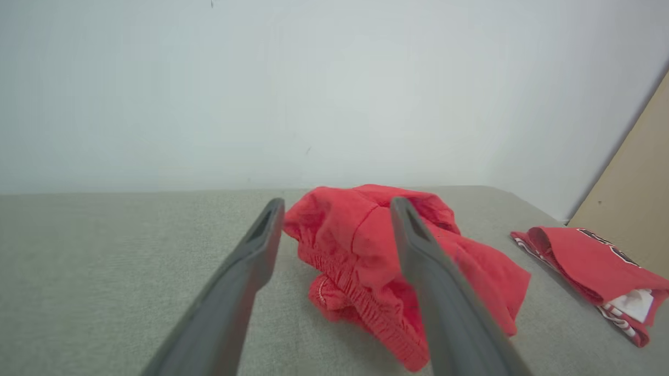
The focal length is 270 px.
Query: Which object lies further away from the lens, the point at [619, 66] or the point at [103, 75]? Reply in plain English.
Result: The point at [619, 66], by depth.
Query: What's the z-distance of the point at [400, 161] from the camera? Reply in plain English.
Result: 67.9 centimeters from the camera.
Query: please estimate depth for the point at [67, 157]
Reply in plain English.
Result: Estimated at 44.5 centimeters.
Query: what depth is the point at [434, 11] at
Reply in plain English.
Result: I'd say 54.1 centimeters.
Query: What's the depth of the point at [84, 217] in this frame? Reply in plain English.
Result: Close to 27.0 centimeters.
